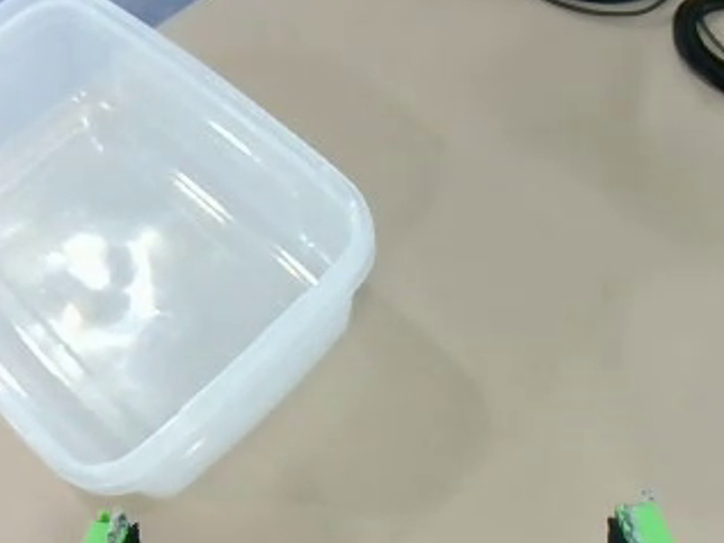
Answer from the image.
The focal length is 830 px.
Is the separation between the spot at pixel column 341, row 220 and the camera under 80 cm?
yes
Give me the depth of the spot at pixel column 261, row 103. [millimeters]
610 mm
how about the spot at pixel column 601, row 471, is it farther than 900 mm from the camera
no
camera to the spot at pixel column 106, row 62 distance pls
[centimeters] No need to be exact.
55 cm
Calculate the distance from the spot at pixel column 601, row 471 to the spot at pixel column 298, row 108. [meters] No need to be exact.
0.33 m
